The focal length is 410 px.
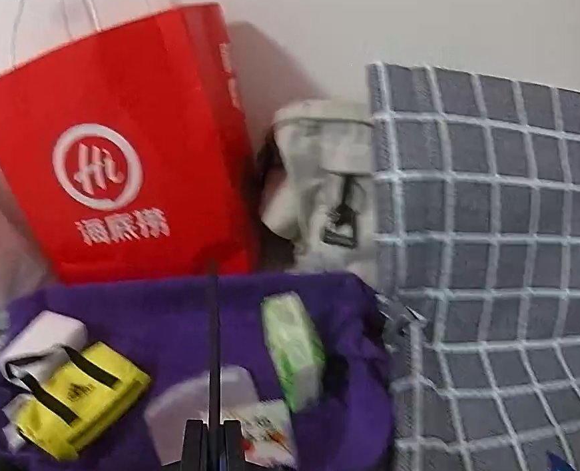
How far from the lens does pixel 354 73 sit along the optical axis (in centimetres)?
41.0

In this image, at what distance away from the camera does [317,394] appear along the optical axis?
27.4cm

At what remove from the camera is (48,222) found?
369 mm

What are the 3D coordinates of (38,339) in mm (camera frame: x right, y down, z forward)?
(-226, 87, 311)

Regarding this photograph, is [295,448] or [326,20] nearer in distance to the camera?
[295,448]

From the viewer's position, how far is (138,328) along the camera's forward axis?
36.7 centimetres

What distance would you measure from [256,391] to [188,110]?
0.227 m

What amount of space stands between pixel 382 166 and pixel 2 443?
377 mm

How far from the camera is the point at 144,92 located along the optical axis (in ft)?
0.984

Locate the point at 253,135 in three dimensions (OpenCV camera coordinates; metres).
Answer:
(-0.036, -0.108, 0.433)

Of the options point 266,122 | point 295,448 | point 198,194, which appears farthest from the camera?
point 266,122

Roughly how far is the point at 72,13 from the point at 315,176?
0.319 metres

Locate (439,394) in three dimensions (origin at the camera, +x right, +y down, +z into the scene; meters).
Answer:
(0.106, 0.101, 0.254)

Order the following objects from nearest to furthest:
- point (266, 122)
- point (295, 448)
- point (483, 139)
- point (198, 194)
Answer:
1. point (295, 448)
2. point (483, 139)
3. point (198, 194)
4. point (266, 122)

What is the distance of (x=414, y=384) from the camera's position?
0.249m

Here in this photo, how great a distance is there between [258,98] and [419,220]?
0.232m

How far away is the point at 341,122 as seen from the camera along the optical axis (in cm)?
32.7

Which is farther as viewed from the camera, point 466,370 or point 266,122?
point 266,122

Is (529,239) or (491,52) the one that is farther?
(491,52)

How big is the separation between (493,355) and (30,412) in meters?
0.372

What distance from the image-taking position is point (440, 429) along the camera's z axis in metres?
0.230

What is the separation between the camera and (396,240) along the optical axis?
0.280m

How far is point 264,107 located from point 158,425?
330 mm
